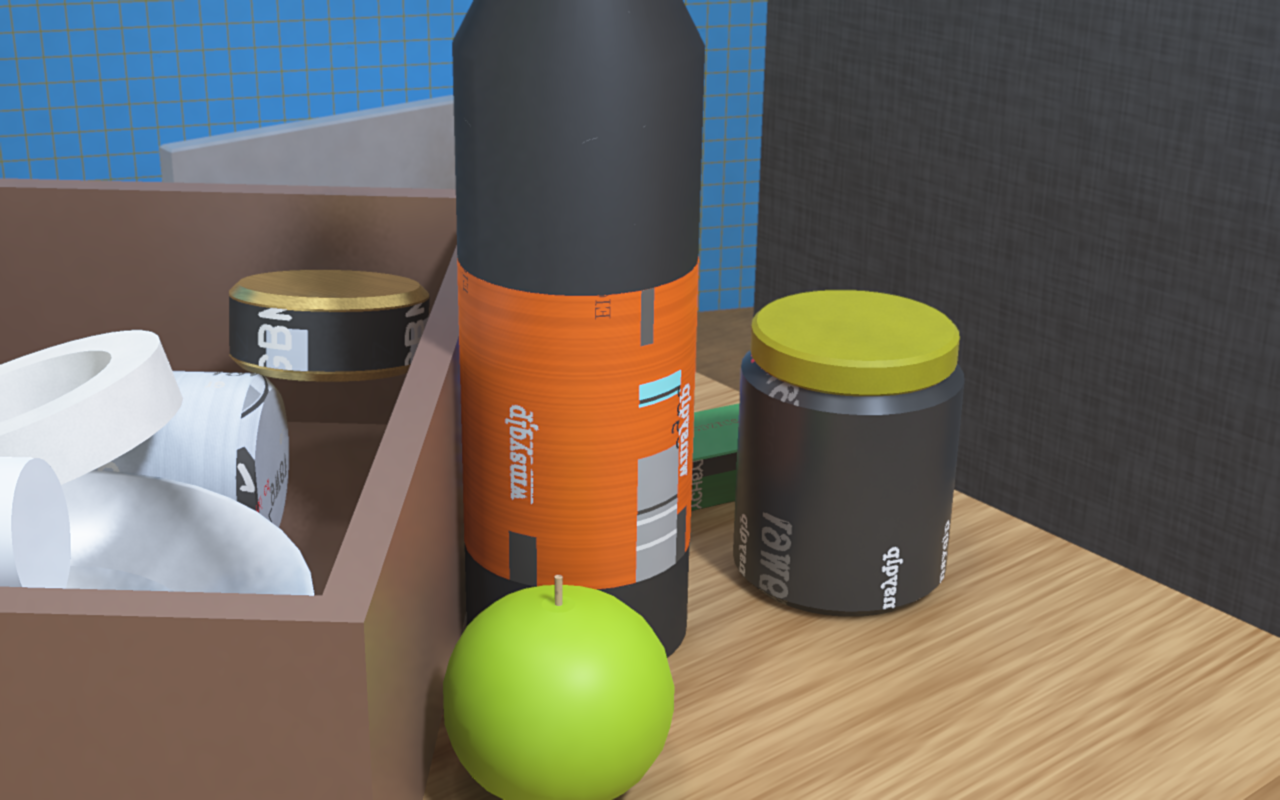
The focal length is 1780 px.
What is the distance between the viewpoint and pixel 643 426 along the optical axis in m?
0.638

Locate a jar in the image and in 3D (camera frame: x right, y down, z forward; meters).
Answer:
[847, 451], at (0.080, 0.020, 0.685)

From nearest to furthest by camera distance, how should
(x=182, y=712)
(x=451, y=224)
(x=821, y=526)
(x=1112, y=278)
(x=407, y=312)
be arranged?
1. (x=182, y=712)
2. (x=821, y=526)
3. (x=407, y=312)
4. (x=451, y=224)
5. (x=1112, y=278)

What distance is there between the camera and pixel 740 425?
72.3 centimetres

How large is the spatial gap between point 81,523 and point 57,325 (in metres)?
0.219

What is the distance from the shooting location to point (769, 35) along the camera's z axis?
4.332 feet

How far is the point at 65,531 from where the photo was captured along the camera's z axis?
0.571 m

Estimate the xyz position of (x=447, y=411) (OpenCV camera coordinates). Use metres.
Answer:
(-0.069, 0.004, 0.642)

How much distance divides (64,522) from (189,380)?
0.168 meters

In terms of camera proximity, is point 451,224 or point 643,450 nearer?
point 643,450

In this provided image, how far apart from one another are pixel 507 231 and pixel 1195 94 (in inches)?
23.54

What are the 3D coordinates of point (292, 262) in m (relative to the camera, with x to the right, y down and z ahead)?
(-0.165, -0.065, 0.846)

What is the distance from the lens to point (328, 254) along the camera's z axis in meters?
0.844

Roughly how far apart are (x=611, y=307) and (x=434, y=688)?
0.148 m

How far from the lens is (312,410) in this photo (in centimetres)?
87.7

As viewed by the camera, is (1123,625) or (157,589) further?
(1123,625)

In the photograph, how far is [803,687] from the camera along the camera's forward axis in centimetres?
67.2

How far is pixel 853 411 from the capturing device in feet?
2.228
